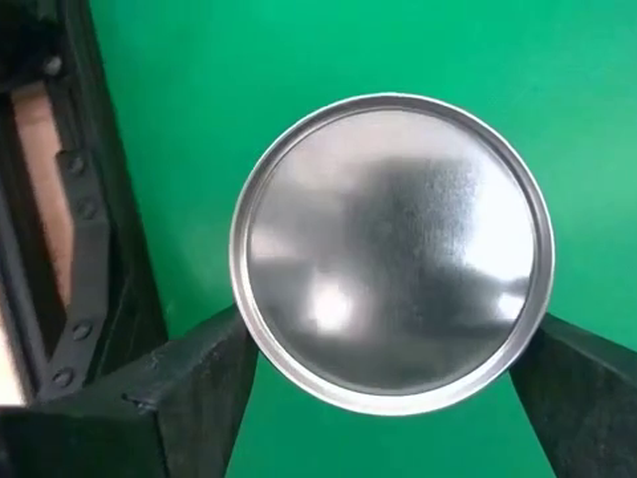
From where the camera is, is the spot at pixel (405, 264) the more distant one compared to the spot at pixel (11, 96)? -> no
Estimate the distance between the camera and the spot at pixel (560, 159). No need to be exact. Spell it out. -> one hundred seventy-nine millimetres
How far into the scene is the spot at pixel (536, 109), counting from the camera? No need to be exact. Spell it out. -> one hundred seventy-eight millimetres
Could you check which is nearer to the camera, the spot at pixel (251, 242) or the spot at pixel (24, 283)? -> the spot at pixel (251, 242)
How much distance lies between the spot at pixel (24, 283) and the spot at pixel (405, 264), point to point? No need to be exact. Spell it out. -> one hundred seventy-eight millimetres
How far away does the spot at pixel (358, 32) sit from the point where this was shot? No need to be exact. Spell it out. -> one hundred eighty-two millimetres
